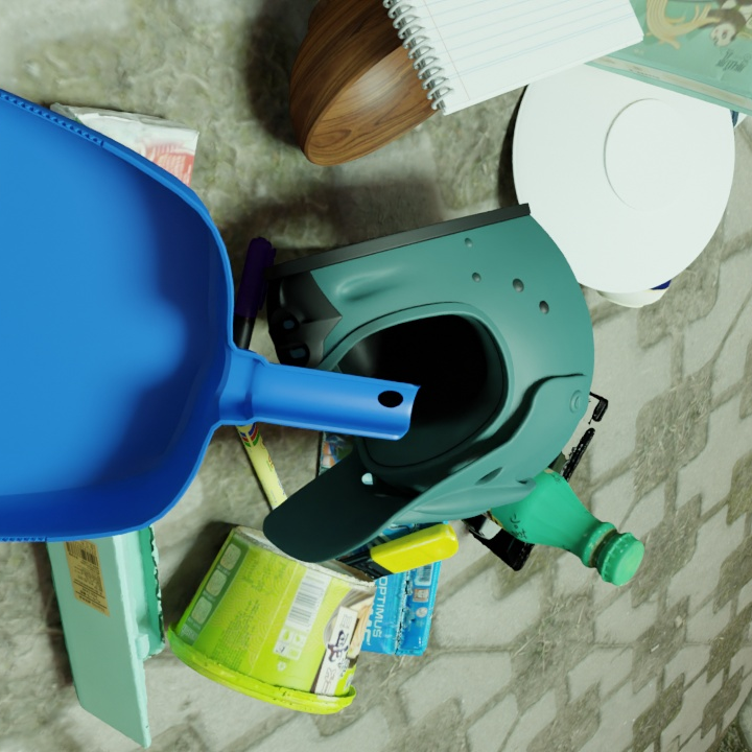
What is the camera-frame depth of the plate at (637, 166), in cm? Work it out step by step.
Edge pixels: (611, 72), (611, 295)
Physical span across the line of sight ≈ 18.6 cm
Span in pixels = 295 - 72 = 223 px
Focal length ≈ 960 px
Distance from the camera = focal length * physical span / span in pixels = 960 * 18.6 / 223 = 80.1 cm
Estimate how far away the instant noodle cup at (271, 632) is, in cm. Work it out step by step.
Edge pixels: (171, 625), (351, 701)
Physical span across the line of sight ≈ 14.5 cm
Span in pixels = sqrt((351 - 171)^2 + (701 - 625)^2) = 195 px
Distance from the camera = focal length * physical span / span in pixels = 960 * 14.5 / 195 = 71.4 cm
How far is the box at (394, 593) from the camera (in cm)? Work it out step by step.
Edge pixels: (348, 438), (404, 656)
Physical span across the line of sight ≈ 19.6 cm
Span in pixels = sqrt((404 - 348)^2 + (656 - 438)^2) = 225 px
Distance from the camera = focal length * physical span / span in pixels = 960 * 19.6 / 225 = 83.6 cm
